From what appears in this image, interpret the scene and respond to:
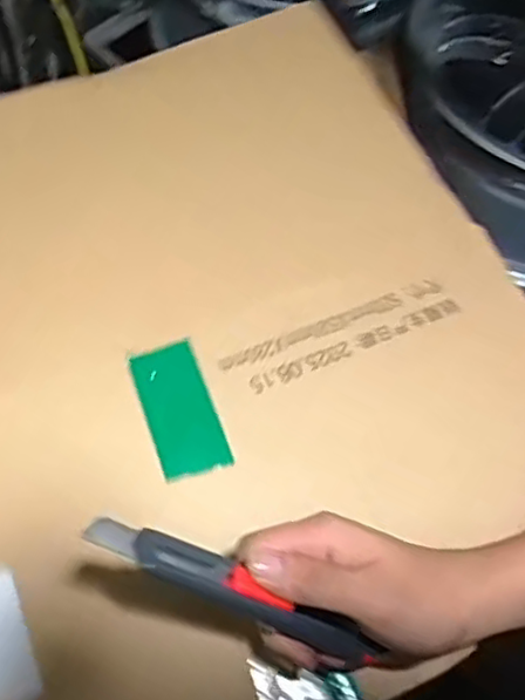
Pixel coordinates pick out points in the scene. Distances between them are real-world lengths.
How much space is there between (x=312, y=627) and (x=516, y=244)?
2.487ft

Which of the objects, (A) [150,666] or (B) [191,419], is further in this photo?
(B) [191,419]

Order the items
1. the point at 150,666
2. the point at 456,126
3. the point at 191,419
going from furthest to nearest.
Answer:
1. the point at 456,126
2. the point at 191,419
3. the point at 150,666

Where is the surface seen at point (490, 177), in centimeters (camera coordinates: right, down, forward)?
(27.0, -21.2, 94.0)

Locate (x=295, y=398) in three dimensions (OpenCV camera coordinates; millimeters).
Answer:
(19, 33, 506)

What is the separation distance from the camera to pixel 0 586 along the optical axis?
0.418 meters

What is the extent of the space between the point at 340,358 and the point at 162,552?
215 mm

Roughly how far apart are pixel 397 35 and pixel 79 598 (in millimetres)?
857

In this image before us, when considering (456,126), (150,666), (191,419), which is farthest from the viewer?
(456,126)

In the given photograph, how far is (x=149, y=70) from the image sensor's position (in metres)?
0.600

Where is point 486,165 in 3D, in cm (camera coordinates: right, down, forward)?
(26.2, -22.4, 92.7)

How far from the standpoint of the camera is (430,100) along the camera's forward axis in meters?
0.908

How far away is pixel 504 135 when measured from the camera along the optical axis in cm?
95.2

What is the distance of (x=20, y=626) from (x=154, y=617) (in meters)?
0.080

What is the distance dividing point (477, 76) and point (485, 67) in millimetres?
14

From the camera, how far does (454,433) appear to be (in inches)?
19.88

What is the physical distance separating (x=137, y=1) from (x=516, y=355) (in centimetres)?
109.3

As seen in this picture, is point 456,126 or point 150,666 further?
point 456,126

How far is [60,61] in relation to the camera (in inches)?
55.66

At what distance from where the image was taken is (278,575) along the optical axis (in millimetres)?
366

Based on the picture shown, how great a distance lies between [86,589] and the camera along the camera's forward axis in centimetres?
42.6

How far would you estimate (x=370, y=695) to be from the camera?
0.428 meters

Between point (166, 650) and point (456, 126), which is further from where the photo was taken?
point (456, 126)
